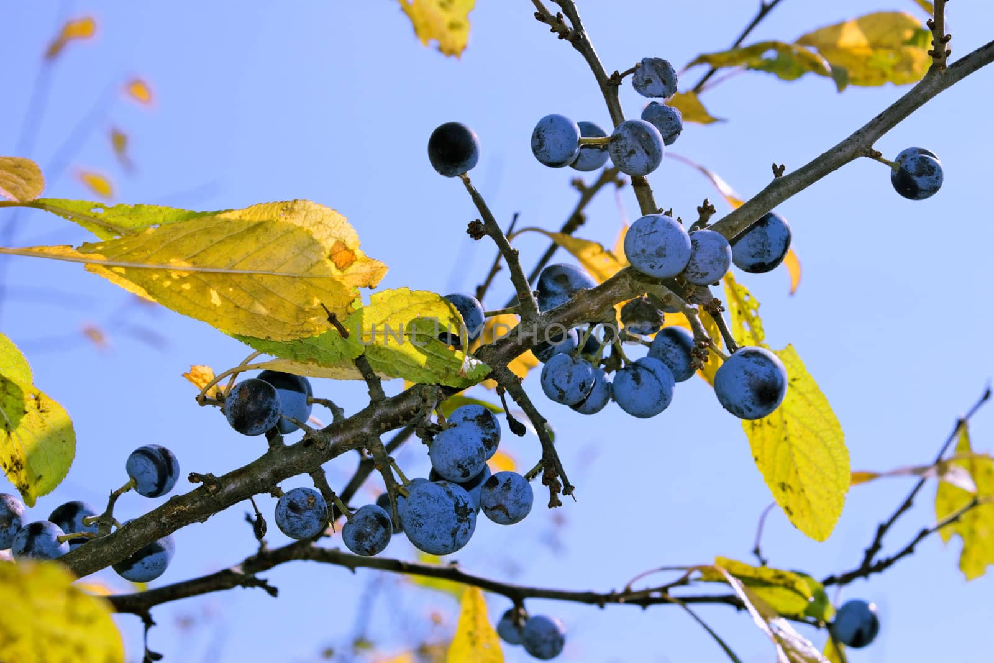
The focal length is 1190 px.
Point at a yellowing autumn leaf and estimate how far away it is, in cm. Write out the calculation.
Pixel: (240, 266)
Edges: (7, 251), (383, 273)
Size in the image = sqrt((383 - 7)**2 + (273 - 251)**2) = 377 px
True size ~ 6.2 cm
Depth = focal length * true size / size in the image = 1190 * 6.2 / 377 = 19.6 cm
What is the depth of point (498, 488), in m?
0.210
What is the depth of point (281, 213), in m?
0.198
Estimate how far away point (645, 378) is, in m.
0.224
